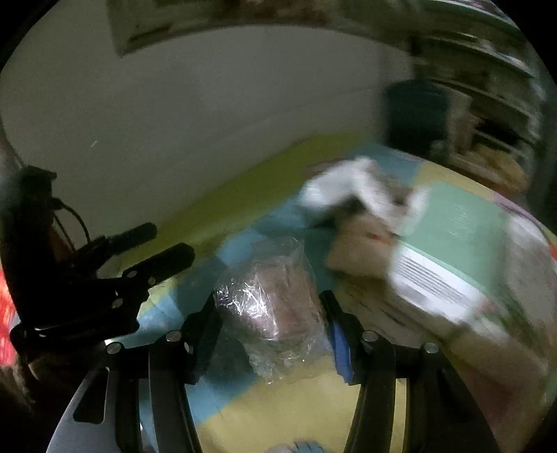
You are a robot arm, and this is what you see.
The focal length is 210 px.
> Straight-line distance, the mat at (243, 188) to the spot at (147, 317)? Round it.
approximately 0.21 m
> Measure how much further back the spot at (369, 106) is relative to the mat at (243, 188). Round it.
approximately 0.26 m
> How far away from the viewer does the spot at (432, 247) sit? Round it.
approximately 0.09 m
